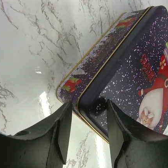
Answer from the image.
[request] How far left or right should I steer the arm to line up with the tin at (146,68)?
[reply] About 2.7 inches to the right, I think.
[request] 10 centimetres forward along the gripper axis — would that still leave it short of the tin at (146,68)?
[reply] no
